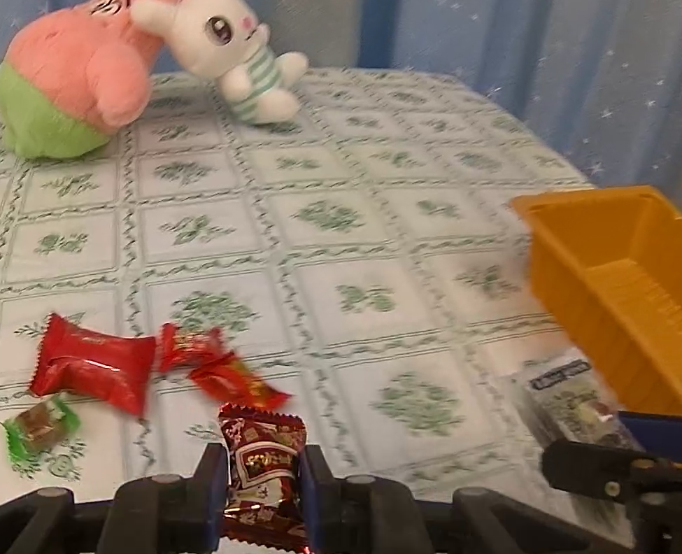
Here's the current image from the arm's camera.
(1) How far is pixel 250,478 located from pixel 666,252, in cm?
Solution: 45.4 cm
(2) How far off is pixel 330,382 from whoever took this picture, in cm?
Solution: 29.4 cm
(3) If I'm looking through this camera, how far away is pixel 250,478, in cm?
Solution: 13.2 cm
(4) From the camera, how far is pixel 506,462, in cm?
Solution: 26.9 cm
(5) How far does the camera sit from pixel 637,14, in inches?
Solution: 28.5 in
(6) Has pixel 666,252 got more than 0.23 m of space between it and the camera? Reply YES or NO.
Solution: YES
